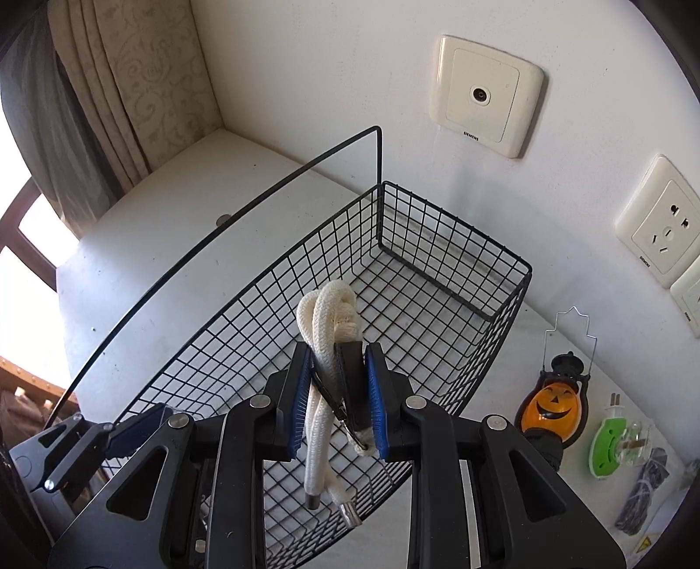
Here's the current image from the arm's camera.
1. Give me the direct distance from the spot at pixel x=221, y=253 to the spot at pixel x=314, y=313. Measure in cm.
24.2 centimetres.
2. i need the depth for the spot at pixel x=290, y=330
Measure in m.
0.254 metres.
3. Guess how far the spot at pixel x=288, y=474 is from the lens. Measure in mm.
185 millimetres.
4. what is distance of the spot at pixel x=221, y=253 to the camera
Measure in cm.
30.7 centimetres.
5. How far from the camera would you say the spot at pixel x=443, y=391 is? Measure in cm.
21.2 centimetres.
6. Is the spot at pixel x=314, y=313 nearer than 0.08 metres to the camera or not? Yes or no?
No.
